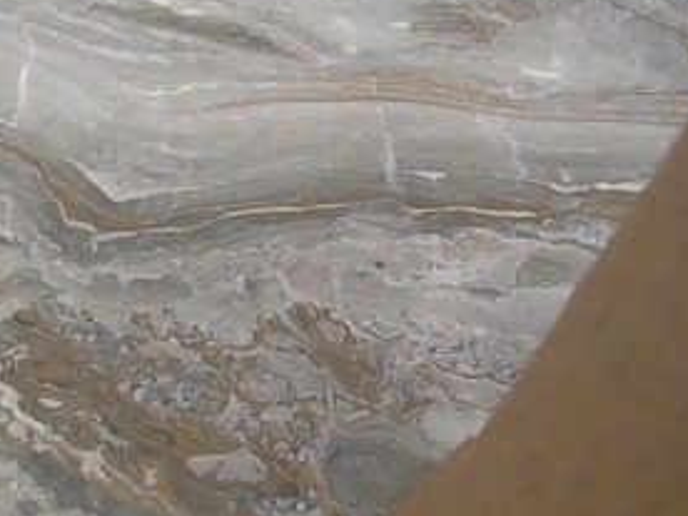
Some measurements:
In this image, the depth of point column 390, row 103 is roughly 12 in.
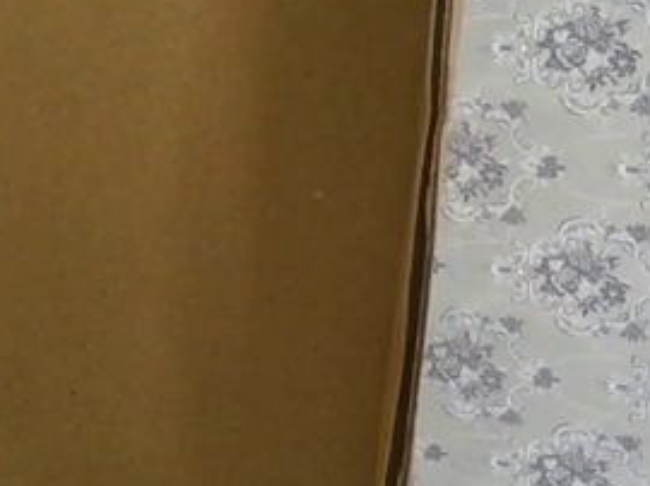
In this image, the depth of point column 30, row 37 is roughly 6 in.
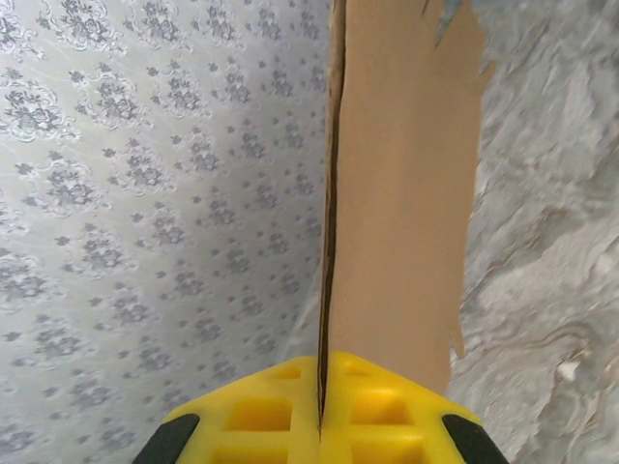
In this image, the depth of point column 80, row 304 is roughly 18 in.
